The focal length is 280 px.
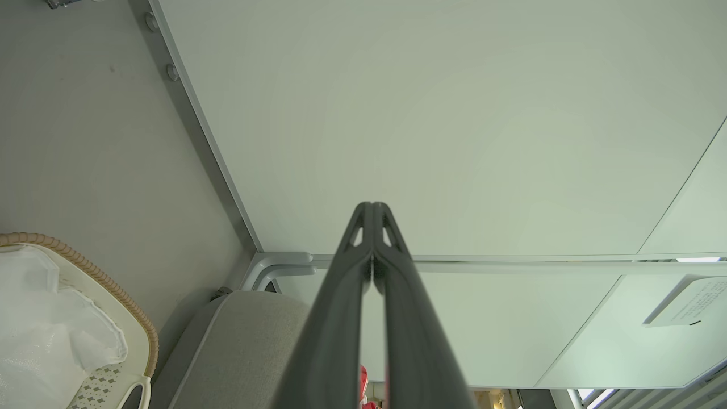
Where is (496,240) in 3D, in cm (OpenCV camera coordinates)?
(38.1, 13.2, 79.6)

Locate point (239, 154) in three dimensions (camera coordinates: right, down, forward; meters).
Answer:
(-0.307, -0.101, 0.680)

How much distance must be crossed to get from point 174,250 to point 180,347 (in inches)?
8.36

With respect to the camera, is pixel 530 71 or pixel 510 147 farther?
pixel 510 147

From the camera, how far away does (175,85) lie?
2.080ft

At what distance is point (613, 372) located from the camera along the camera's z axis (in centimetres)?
120.8

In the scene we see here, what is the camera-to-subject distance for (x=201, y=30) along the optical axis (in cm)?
51.5

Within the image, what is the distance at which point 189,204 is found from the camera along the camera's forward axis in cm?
68.2

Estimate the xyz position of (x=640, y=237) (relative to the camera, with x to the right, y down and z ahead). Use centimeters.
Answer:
(77.2, 11.9, 74.4)

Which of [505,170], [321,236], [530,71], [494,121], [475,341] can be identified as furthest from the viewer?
[475,341]

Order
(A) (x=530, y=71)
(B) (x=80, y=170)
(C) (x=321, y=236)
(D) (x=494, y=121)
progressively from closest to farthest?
(B) (x=80, y=170), (A) (x=530, y=71), (D) (x=494, y=121), (C) (x=321, y=236)

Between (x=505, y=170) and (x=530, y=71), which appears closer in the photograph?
(x=530, y=71)

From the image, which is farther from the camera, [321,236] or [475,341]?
[475,341]

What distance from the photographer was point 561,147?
602 mm

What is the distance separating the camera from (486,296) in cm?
94.0

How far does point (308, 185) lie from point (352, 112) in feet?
0.76

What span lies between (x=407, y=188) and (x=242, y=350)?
510mm

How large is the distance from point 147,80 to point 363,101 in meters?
0.46

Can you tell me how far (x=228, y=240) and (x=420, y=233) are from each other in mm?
581

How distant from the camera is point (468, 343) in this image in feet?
3.75

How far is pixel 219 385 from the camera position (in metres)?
0.49

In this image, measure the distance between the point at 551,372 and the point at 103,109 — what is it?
1.82 meters

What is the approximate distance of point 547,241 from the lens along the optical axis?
783mm
